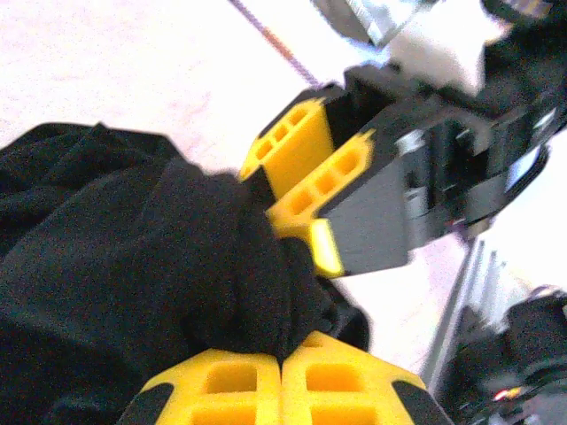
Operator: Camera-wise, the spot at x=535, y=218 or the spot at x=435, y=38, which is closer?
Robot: Closer: the spot at x=435, y=38
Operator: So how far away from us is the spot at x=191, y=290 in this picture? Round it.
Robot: Somewhere near 8 cm.
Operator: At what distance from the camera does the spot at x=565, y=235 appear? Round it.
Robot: The depth is 60 cm.
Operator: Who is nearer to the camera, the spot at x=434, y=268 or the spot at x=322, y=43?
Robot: That's the spot at x=434, y=268.
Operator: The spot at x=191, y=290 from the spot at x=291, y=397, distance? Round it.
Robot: Close to 3 cm.
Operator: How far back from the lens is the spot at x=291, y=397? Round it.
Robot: That's 6 cm.
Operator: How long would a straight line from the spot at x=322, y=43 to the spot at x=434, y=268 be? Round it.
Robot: It comes to 48 cm.
